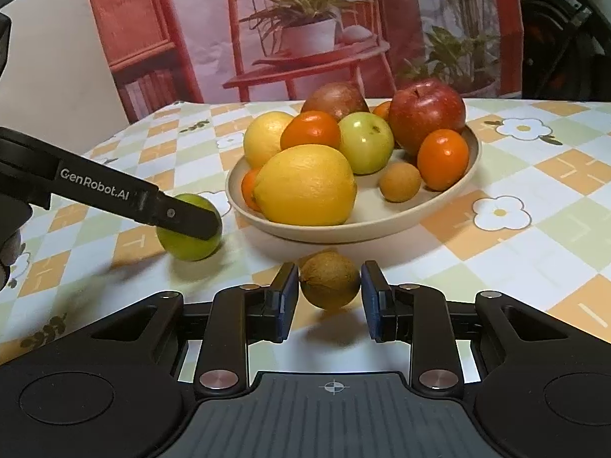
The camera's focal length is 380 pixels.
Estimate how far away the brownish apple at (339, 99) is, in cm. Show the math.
Real size ≈ 5.2 cm
Endpoints: (302, 111), (360, 93)
Apparent size = √((360 − 302)² + (111 − 93)²) = 61 px
Distance = focal length × real size / apparent size = 380 × 5.2 / 61 = 32.4 cm
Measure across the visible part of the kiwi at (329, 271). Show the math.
Real size ≈ 2.4 cm
Endpoints: (329, 250), (329, 309)
Apparent size = 309 − 250 = 59 px
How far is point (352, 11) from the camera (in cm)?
92.1
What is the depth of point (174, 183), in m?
0.364
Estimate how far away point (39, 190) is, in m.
0.152
